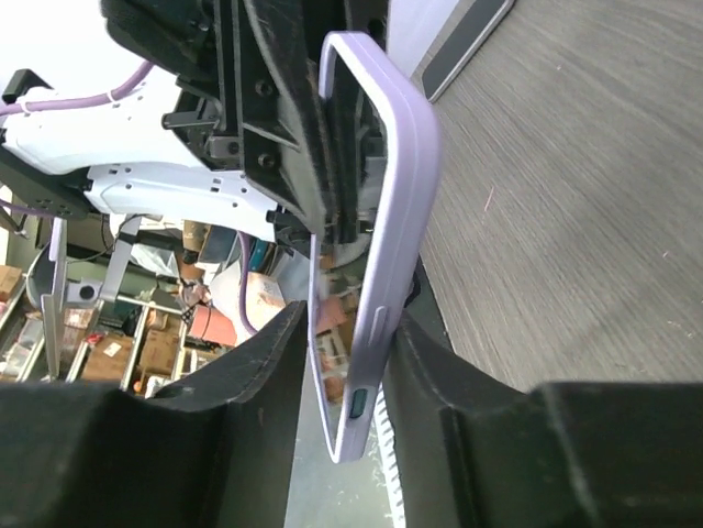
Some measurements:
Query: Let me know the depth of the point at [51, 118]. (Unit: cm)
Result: 35.4 centimeters.
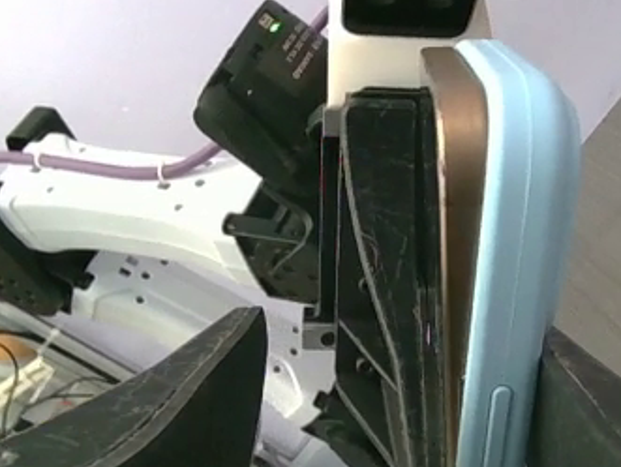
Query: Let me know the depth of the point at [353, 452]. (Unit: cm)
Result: 54.1 centimeters.
